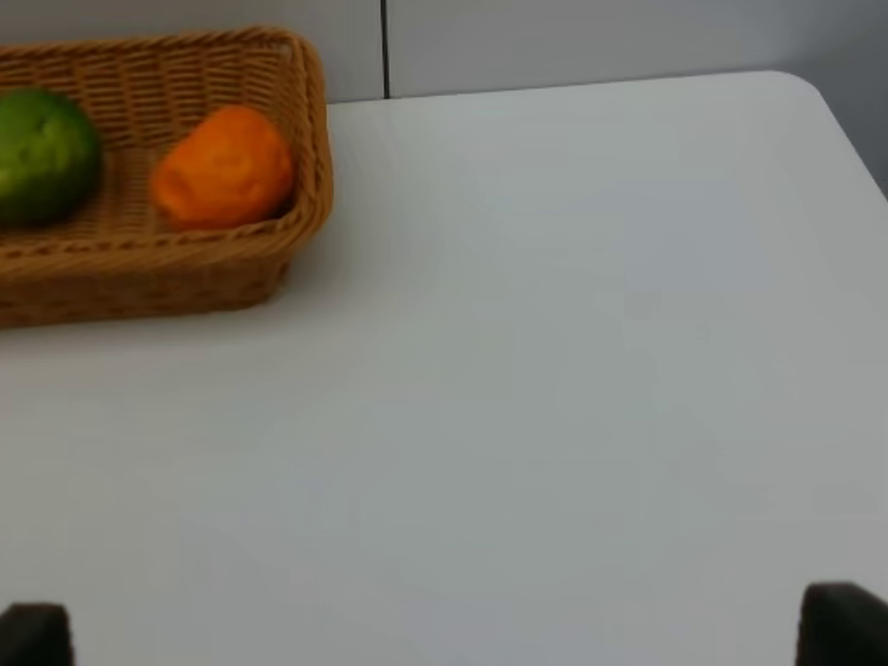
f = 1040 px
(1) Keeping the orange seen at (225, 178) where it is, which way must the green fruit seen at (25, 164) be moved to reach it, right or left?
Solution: Right.
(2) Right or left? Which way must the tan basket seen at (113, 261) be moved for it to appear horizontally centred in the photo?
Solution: Right.
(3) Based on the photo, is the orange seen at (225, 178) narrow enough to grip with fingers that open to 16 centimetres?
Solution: Yes.
